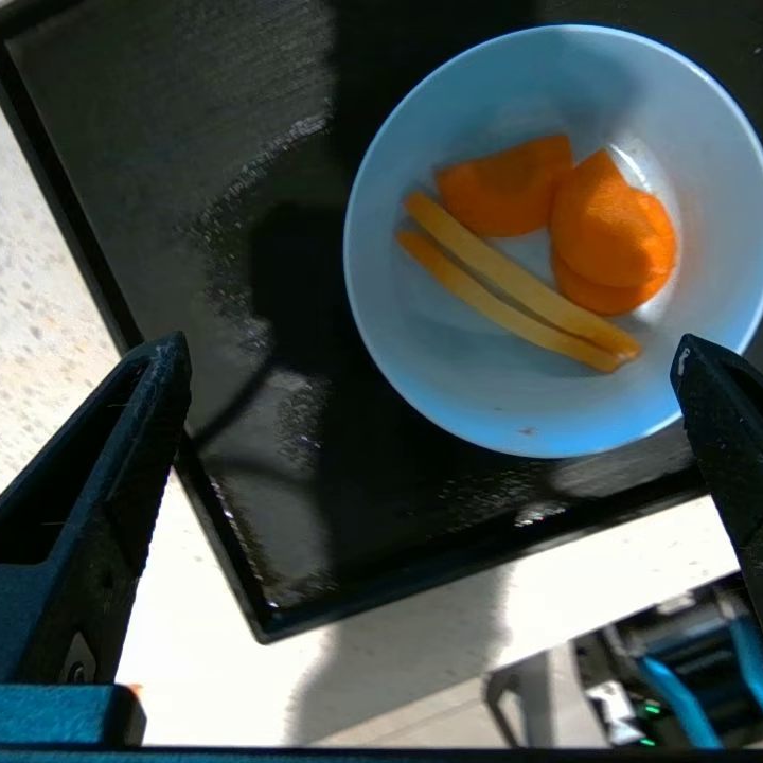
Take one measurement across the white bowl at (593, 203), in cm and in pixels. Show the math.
Actual span ≈ 12.7 cm
Opposite edges: (404, 398), (714, 80)
Apparent span = √((714 - 404)² + (398 - 80)²) = 444 px
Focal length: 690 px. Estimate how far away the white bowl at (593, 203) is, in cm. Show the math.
Depth = focal length · actual span / apparent span = 690 · 12.7 / 444 = 19.7 cm
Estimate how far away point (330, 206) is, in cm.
25.9
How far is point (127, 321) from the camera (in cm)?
26.7
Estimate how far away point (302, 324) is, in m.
0.269
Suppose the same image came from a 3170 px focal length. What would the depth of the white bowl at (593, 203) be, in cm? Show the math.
Depth = focal length · actual span / apparent span = 3170 · 12.7 / 444 = 90.7 cm
